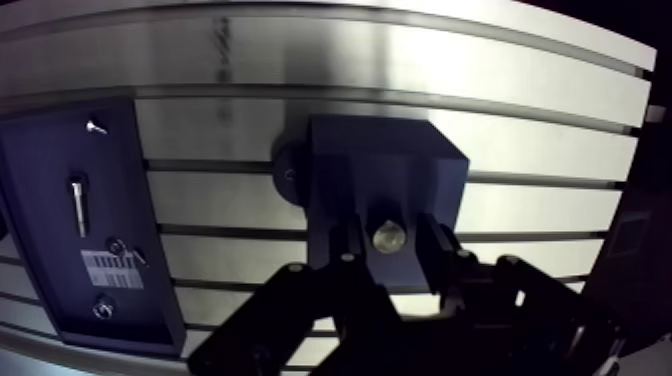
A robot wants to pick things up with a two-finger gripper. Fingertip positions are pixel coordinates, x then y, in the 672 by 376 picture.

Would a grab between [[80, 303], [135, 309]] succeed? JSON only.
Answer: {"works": true}

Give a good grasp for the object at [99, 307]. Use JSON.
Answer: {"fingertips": [[78, 302], [136, 306]]}

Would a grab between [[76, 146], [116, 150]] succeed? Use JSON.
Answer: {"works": false, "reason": "misses"}

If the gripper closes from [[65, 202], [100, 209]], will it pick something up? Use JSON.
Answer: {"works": true}

